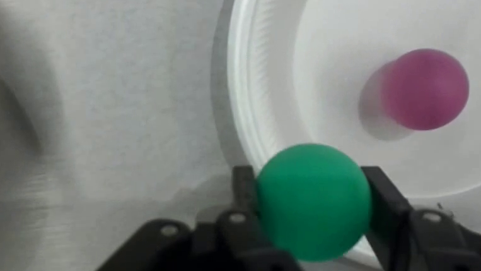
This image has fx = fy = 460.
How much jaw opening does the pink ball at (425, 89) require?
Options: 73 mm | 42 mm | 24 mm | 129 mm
42 mm
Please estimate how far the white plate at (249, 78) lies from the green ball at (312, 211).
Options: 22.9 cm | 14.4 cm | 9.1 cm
9.1 cm
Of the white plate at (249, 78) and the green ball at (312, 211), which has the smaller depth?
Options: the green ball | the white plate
the green ball
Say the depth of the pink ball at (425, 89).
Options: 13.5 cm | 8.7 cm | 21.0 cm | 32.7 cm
21.0 cm
